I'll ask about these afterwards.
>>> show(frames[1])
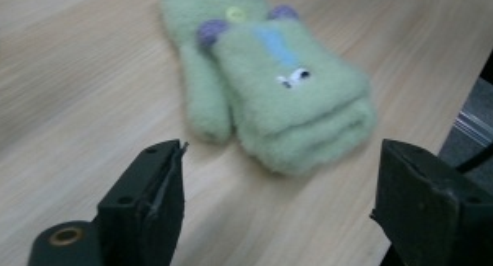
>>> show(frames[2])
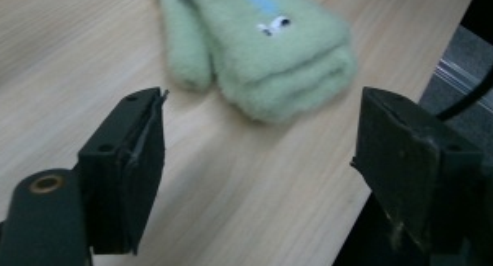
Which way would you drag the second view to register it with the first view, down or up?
down
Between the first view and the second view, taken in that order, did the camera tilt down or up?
down
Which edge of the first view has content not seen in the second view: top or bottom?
top
